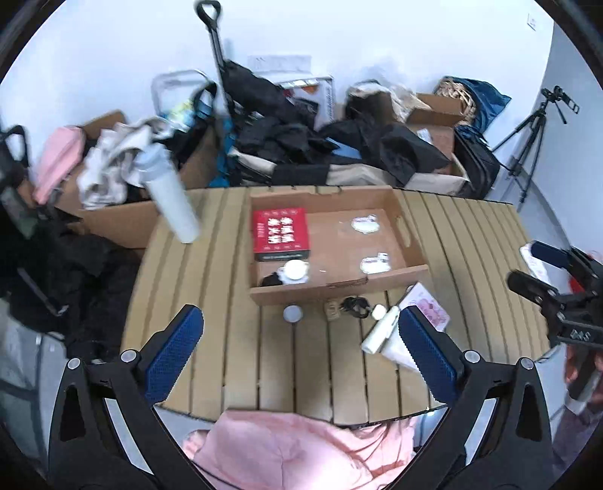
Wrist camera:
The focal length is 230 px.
### With the white bottle at (x=160, y=177) as reference, select right or left: where is the cardboard box at (x=338, y=249) in the image?
A: right
B: left
A

### Would a 10 inches gap between the fingers be wide enough for the red box at (x=281, y=237)?
A: Yes
B: No
A

### To put the red box at (x=281, y=237) where the white bottle at (x=160, y=177) is, should it go right or left in the photo?
A: left
B: right
A

